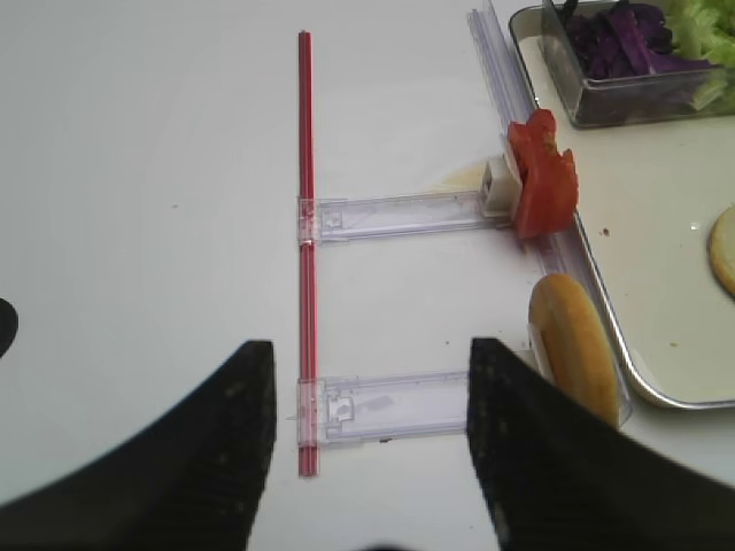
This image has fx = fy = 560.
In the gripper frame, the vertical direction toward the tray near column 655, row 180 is down.
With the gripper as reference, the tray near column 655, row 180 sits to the right.
